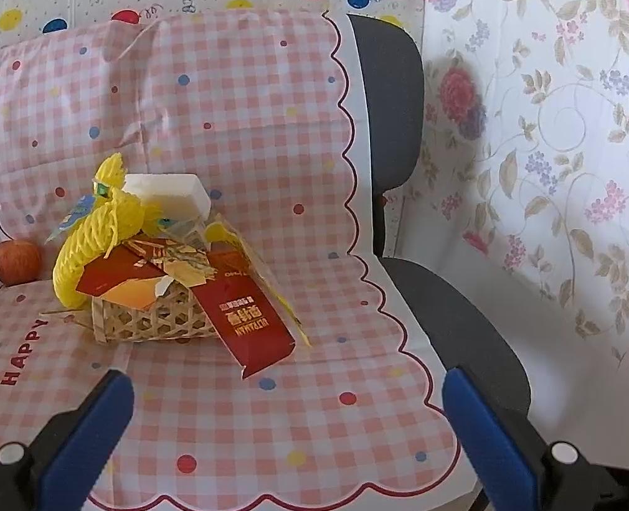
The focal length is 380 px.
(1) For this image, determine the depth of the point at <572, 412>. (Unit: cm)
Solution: around 49.9 cm
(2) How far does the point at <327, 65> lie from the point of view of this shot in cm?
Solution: around 48.1 cm
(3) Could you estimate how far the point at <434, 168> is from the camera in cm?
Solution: around 79.1 cm
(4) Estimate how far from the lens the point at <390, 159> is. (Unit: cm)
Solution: around 53.0 cm
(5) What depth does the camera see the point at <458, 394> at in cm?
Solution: around 10.2 cm
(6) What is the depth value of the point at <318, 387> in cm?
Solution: around 33.4 cm
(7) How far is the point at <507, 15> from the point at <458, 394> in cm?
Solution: around 67.7 cm
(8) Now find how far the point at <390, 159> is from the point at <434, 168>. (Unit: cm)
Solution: around 30.6 cm
